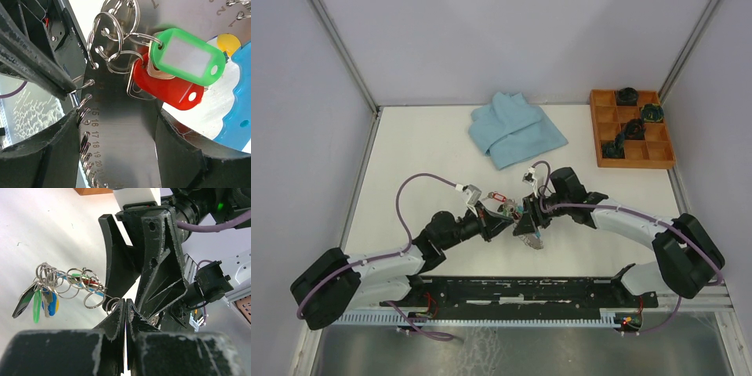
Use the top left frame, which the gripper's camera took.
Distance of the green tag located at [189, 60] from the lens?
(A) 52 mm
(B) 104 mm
(B) 104 mm
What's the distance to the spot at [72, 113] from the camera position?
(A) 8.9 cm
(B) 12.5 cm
(B) 12.5 cm
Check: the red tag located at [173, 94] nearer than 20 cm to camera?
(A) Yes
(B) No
(A) Yes
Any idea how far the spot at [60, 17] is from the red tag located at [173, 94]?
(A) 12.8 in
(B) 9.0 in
(A) 12.8 in
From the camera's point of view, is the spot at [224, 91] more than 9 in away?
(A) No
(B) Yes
(A) No
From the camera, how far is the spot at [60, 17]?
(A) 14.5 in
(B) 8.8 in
(A) 14.5 in
